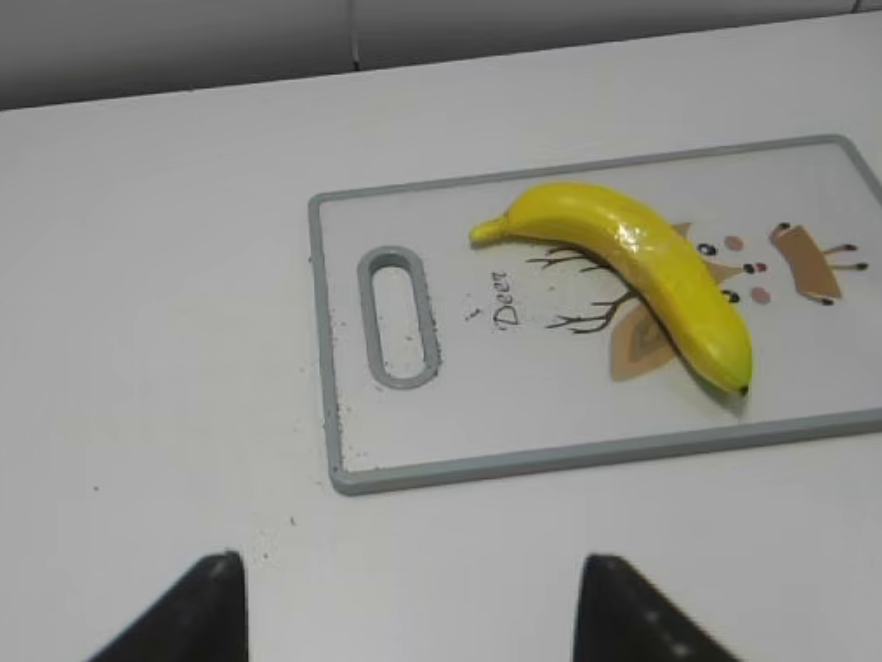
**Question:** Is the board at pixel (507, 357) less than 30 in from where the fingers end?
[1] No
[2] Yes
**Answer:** [2]

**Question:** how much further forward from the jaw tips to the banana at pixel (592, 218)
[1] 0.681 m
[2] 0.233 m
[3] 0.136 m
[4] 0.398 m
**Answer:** [4]

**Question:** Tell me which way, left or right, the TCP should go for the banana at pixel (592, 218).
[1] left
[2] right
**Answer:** [2]

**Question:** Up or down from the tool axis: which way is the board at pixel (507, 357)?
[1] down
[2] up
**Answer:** [1]

